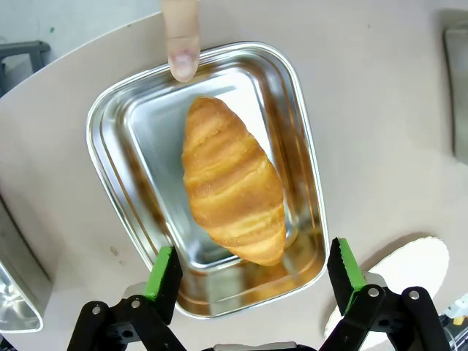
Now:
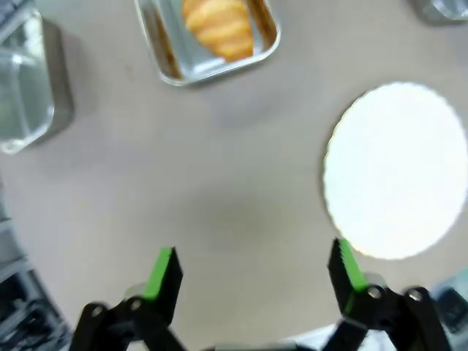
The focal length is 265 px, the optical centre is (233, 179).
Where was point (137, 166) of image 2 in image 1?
hidden
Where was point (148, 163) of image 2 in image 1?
hidden
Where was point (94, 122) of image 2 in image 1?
[81, 294]
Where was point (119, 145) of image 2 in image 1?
hidden
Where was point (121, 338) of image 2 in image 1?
on the gripper
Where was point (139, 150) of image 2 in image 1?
hidden
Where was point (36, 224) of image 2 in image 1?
out of view
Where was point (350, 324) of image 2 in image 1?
on the gripper
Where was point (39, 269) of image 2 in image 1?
out of view
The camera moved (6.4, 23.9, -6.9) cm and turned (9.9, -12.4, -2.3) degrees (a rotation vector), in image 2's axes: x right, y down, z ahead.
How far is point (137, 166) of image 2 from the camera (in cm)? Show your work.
Same point in image 1: hidden, so can't triangulate
Depth by eye: about 32.0 cm
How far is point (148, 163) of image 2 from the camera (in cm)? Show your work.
Same point in image 1: hidden, so can't triangulate
Depth by eye: about 31.8 cm
